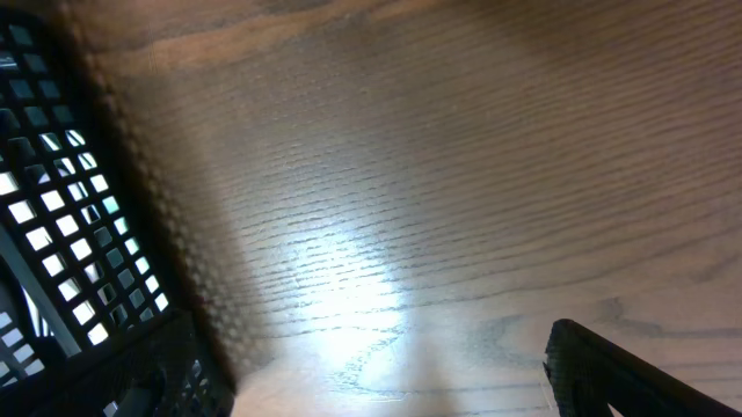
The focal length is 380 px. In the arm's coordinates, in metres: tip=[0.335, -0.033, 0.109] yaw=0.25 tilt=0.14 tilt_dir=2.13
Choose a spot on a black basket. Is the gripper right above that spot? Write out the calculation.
Black basket: pixel (88, 283)
Going straight down, the gripper lands at: (377, 205)
Offset right in the picture ≈ -0.129 m
Offset up in the picture ≈ -0.022 m
Picture right, in the arm's axes = (cos(yaw), sin(yaw)) = (cos(0.25), sin(0.25)) = (0.969, 0.247)
Picture up, in the arm's axes = (-sin(yaw), cos(yaw)) = (-0.247, 0.969)
Move = offset right × picture right + offset up × picture up = -0.129 × (0.969, 0.247) + (-0.022) × (-0.247, 0.969) = (-0.120, -0.053) m
Target = tip + move = (0.335, -0.033) + (-0.120, -0.053) = (0.215, -0.086) m
Length of the move = √((-0.120)² + (-0.053)²) = 0.131 m
Lined up (within 0.02 m)? 0.131 ≥ 0.02, so no
